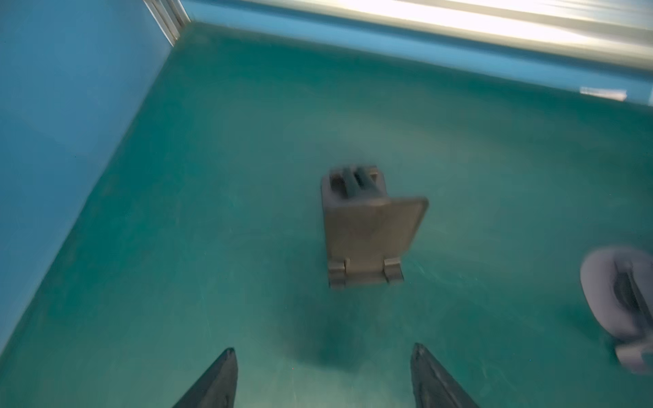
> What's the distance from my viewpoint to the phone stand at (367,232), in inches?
6.6 inches or so.
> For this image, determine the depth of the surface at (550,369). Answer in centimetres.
The surface at (550,369) sits about 20.2 centimetres away.
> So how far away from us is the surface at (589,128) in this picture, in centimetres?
Around 26.5 centimetres.
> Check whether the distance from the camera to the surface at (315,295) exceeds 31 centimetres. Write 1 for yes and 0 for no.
0
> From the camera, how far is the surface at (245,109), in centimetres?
The surface at (245,109) sits about 29.5 centimetres away.
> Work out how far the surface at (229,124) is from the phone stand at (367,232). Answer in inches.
Straight line: 9.1 inches.
